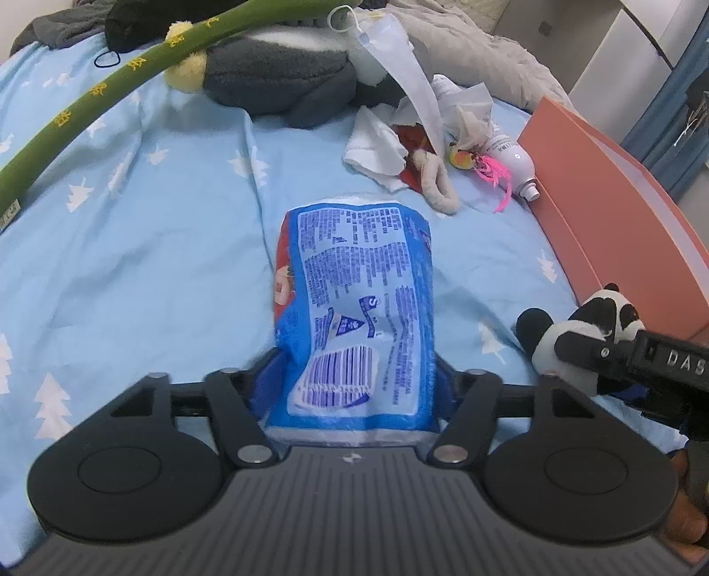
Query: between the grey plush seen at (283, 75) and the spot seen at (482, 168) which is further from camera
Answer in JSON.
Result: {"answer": "spot seen at (482, 168)"}
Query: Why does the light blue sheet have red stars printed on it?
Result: The sheet's print is of white trees, not red stars.
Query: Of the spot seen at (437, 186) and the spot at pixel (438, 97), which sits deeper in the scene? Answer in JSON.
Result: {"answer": "spot at pixel (438, 97)"}
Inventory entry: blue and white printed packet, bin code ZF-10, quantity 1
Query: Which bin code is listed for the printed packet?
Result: The bin code listed for the packet is ZF-10.
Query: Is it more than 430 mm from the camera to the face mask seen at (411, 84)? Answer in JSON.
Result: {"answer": false}
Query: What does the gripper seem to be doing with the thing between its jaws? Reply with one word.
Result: Grasping
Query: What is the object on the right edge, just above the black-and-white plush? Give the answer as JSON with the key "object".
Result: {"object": "salmon-pink box"}
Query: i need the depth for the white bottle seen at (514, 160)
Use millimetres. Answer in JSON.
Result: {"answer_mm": 324}
